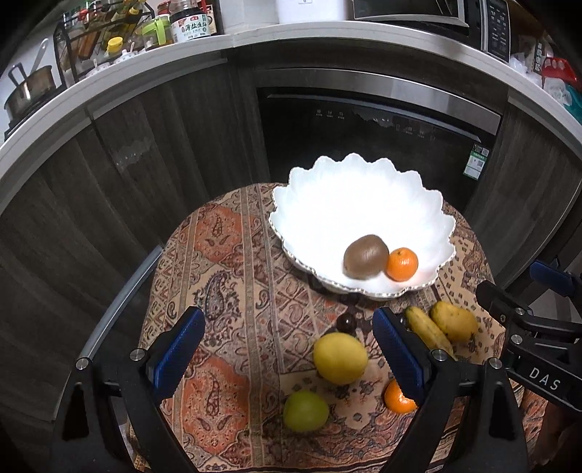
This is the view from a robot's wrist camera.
### between the point at x=427, y=120 and the point at x=377, y=317 which is further from camera
Tell me briefly.
The point at x=427, y=120 is further.

### Which one's nearer, the point at x=128, y=267 or the point at x=409, y=276? Tell me briefly.
the point at x=409, y=276

### Less than 20 cm from the camera: is that where the point at x=438, y=113 is?
nope

### 19 cm: is the point at x=391, y=146 farther than that from the camera?
yep

### Estimate how far the point at x=438, y=113 lies from the point at x=427, y=120 in the physical scene. Give it in cm. Round it. Tell me briefly.
Looks like 3 cm.

### Find the distance between the point at x=142, y=219 and the camera. Give it in cm. Round it. Tell me briefly.
I'd say 39 cm.

### distance from the point at x=409, y=276 to the point at x=128, y=267? Give it in cm. Round it. Tell me briefly.
That's roughly 52 cm.

### Kindly provide the distance between the point at x=377, y=317 and the point at x=391, y=146. Give it in cm. Round it. Tell me briefly.
The distance is about 48 cm.

